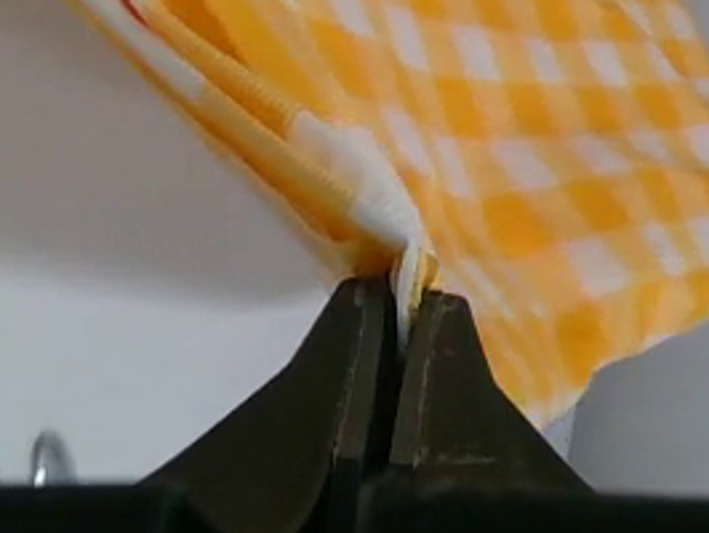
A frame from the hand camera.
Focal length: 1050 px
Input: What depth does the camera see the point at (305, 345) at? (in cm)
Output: The camera is 12.1 cm from the point at (305, 345).
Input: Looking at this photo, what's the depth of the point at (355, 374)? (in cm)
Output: About 11.2 cm.
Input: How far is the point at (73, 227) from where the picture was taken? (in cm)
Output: Looks like 32.7 cm.
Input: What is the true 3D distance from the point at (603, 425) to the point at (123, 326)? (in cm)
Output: It comes to 73.2 cm.
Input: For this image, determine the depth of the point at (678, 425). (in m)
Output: It's roughly 0.973 m from the lens.
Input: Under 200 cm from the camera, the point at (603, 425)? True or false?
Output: true
